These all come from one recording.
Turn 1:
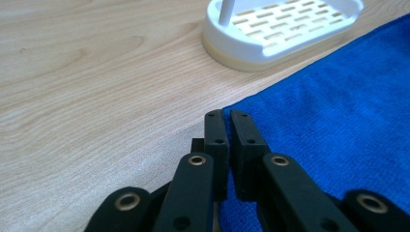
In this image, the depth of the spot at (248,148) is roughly 7.6 cm.
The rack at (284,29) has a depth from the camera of 18.0 cm.
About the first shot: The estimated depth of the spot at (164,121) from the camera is 12.5 cm.
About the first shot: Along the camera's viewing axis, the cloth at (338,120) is 13.2 cm out.
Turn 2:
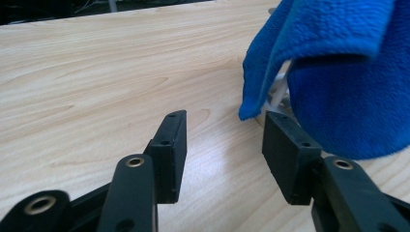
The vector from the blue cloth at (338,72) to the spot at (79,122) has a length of 20.9 cm.
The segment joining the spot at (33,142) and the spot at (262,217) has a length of 19.3 cm.
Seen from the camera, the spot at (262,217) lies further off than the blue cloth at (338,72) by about 2.2 cm.
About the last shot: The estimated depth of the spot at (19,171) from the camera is 15.7 cm.
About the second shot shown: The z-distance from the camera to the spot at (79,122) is 19.0 cm.
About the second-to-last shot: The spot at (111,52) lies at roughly 15.0 cm from the camera.
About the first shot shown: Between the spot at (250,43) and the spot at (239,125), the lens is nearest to the spot at (239,125).
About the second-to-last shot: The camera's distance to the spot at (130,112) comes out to 12.5 cm.
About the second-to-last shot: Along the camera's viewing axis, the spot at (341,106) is 14.4 cm out.
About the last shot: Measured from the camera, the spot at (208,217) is 15.1 cm away.
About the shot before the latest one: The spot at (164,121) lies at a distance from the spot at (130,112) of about 2.0 cm.
